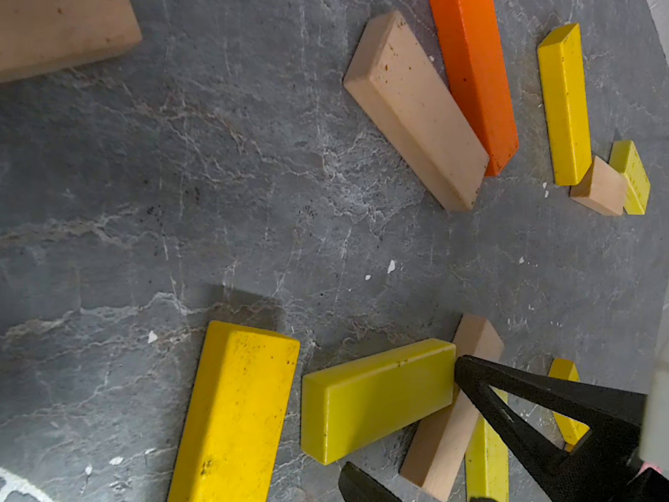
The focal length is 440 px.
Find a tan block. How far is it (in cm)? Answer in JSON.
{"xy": [393, 84], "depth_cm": 16.2}
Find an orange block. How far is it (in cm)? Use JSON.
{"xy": [463, 8], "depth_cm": 18.6}
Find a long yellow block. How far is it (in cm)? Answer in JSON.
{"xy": [563, 44], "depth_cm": 25.6}
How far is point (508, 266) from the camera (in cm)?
27.3
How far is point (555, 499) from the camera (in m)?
0.180
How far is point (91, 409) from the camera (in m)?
0.118
